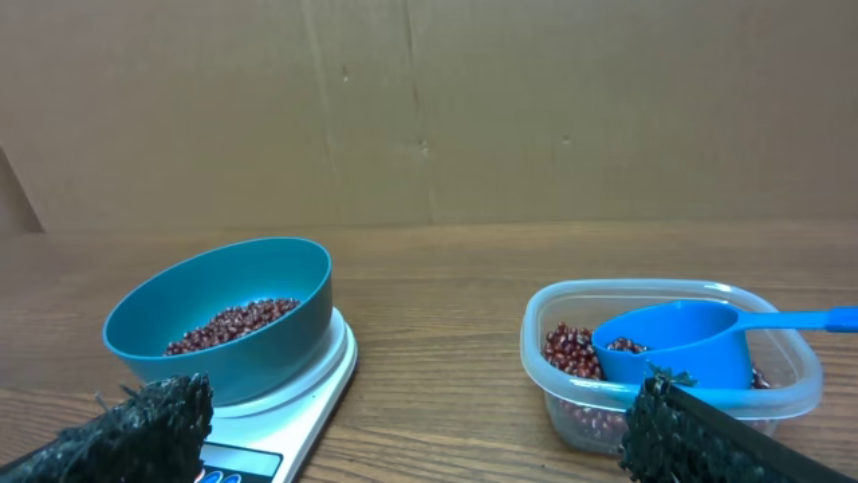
Question: Gripper tips nearest to the bowl @ (260, 269) or the small blue plastic scoop?
Answer: the small blue plastic scoop

Question: I need to center on the scale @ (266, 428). Shift left or right?
Answer: left

Question: If the hand keeps moving straight where it points, how far until the fingertips are level with the scale? Roughly is fine.
Answer: approximately 15 cm

Question: Do the fingers need to come up or go down in the wrist cam's view to aim at the scale?
Answer: down

